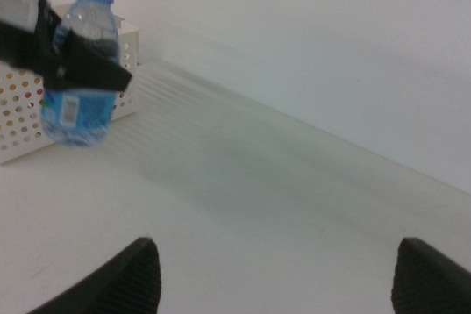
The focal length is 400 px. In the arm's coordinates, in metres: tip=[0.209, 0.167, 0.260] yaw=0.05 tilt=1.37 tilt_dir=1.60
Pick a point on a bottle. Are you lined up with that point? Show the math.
Bottle: at (76, 103)
Going straight down, the gripper lands: below the image
Offset right in the image: about -0.168 m
Offset up in the image: about 0.250 m
Image right, in the arm's axes = (cos(yaw), sin(yaw)) = (cos(0.05), sin(0.05)) = (0.999, 0.050)
Image up, in the arm's axes = (-sin(yaw), cos(yaw)) = (-0.050, 0.999)
Move = offset right * image right + offset up * image up = -0.168 * (0.999, 0.050) + 0.250 * (-0.050, 0.999) = (-0.180, 0.241) m
Goal = tip + move = (0.209, 0.167) + (-0.180, 0.241) = (0.029, 0.408) m
Distance to move = sqrt((-0.180)^2 + 0.241^2) = 0.301 m
Lined up (within 0.02 m)? 0.301 >= 0.02, so no
